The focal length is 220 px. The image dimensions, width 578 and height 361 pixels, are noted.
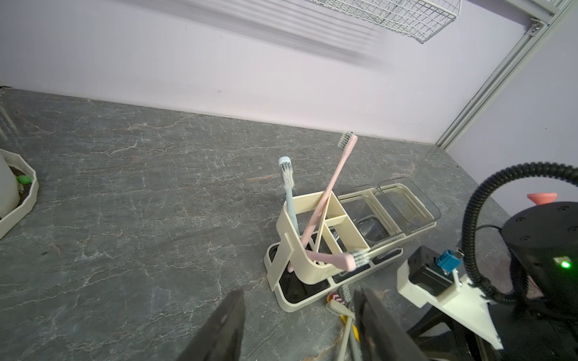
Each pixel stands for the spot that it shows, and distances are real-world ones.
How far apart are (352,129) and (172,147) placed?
19.62 inches

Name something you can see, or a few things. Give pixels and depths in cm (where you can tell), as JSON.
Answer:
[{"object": "oblong cream-white toothbrush holder", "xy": [292, 243], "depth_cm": 21.9}, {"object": "leaning pink toothbrush", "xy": [332, 186]}]

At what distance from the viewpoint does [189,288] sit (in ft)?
0.846

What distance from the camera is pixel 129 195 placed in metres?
0.318

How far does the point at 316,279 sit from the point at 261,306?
96mm

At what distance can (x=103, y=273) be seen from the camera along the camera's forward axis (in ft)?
0.811

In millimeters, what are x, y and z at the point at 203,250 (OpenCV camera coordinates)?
(-114, 87, 292)

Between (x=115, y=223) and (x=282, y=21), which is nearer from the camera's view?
(x=115, y=223)

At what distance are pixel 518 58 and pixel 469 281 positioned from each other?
744 millimetres

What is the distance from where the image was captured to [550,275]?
142 mm

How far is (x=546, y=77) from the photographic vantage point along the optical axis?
0.552 meters

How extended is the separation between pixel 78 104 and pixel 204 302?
1.399 ft

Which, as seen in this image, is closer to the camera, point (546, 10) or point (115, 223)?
point (115, 223)

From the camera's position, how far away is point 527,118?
0.583 metres

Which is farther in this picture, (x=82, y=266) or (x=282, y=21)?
(x=282, y=21)

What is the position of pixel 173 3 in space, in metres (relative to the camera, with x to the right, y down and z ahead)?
(-0.208, -0.299, 0.396)

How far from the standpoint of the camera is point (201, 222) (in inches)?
12.51

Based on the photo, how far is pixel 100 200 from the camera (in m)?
0.302
